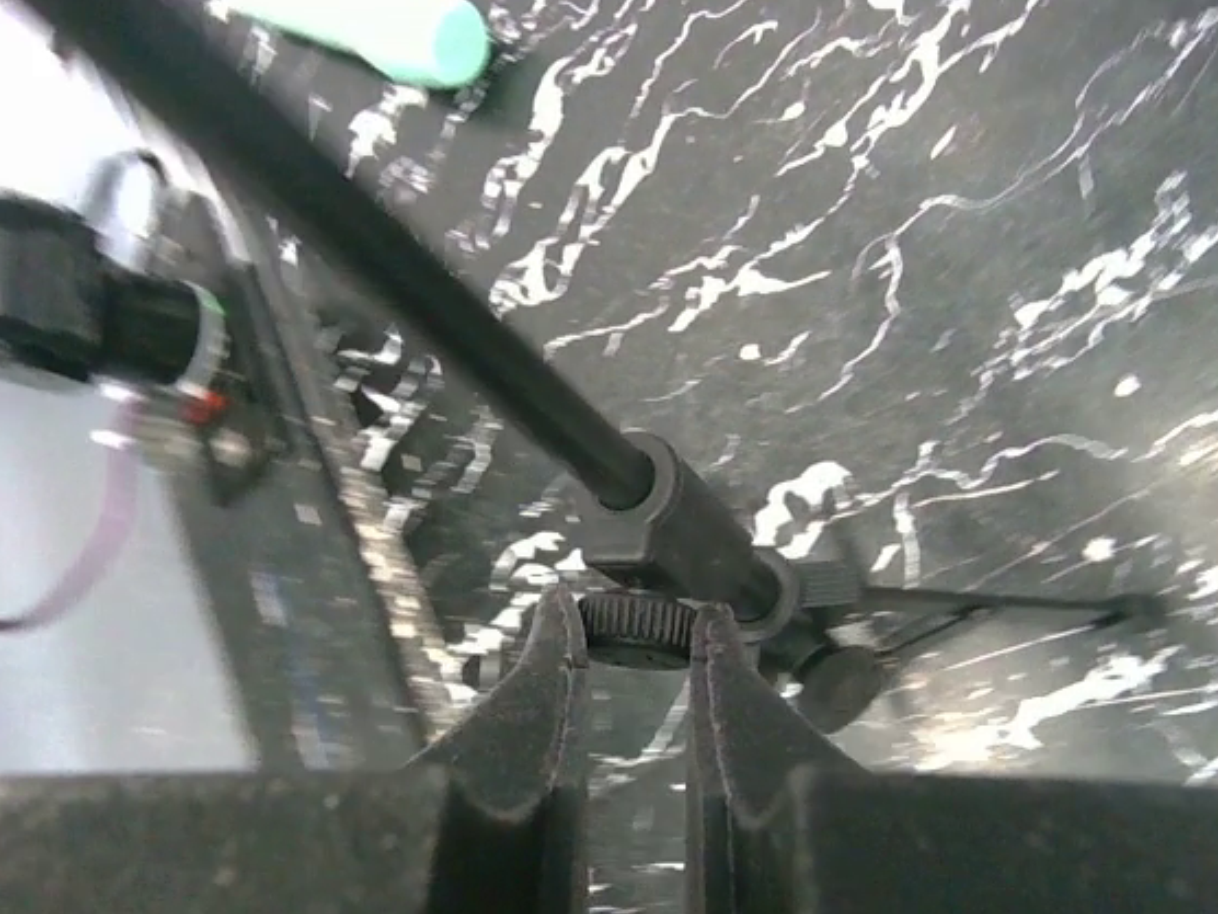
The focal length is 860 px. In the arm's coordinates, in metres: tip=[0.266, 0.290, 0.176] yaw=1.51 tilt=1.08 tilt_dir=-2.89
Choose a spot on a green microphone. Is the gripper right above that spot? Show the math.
Green microphone: pixel (404, 25)
Spot straight below the gripper: (647, 620)
Gap right in the image ≈ -0.193 m
Gap up in the image ≈ 0.261 m
Image right, in the arm's axes = (cos(yaw), sin(yaw)) = (cos(1.51), sin(1.51)) = (0.061, 0.998)
Image up, in the arm's axes = (-sin(yaw), cos(yaw)) = (-0.998, 0.061)
Move = gap right × image right + gap up × image up = -0.193 × (0.061, 0.998) + 0.261 × (-0.998, 0.061) = (-0.272, -0.177) m
New position = tip + move = (0.266, 0.290) + (-0.272, -0.177) = (-0.006, 0.113) m
Distance to move = √((-0.272)² + (-0.177)²) = 0.325 m
Lined up (within 0.02 m)? 0.325 ≥ 0.02, so no
